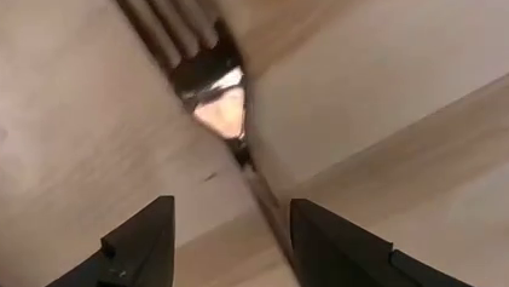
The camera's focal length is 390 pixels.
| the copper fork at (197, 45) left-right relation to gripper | left |
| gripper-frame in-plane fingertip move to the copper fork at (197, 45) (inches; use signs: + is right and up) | (-0.4, 1.8) |
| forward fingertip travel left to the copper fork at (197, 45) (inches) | 0.9 |
